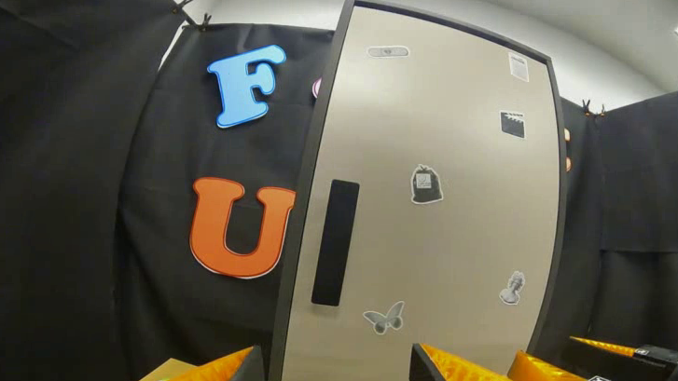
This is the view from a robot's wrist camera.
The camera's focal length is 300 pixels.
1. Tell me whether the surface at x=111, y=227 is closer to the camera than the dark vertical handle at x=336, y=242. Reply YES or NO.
NO
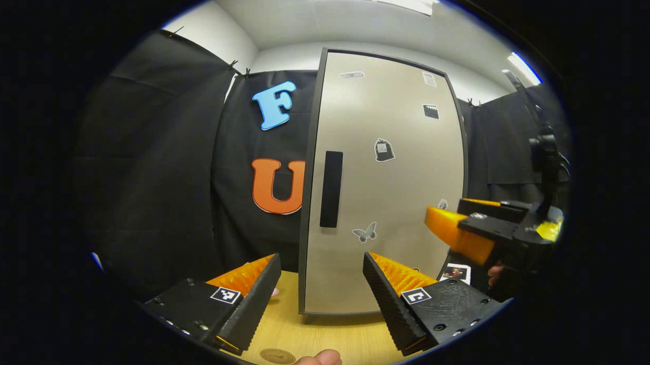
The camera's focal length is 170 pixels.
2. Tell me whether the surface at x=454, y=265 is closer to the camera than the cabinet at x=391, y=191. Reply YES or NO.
NO
